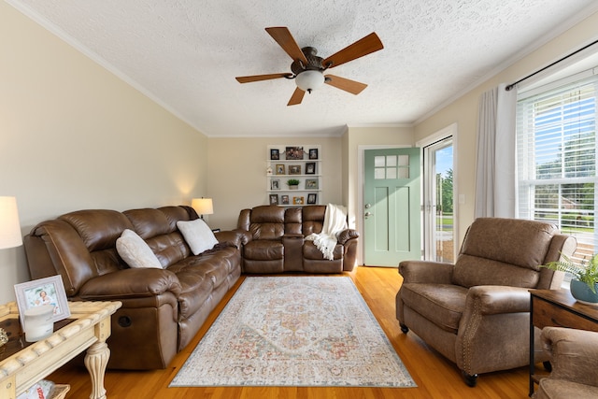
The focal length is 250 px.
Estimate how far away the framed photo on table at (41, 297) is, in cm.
118.3
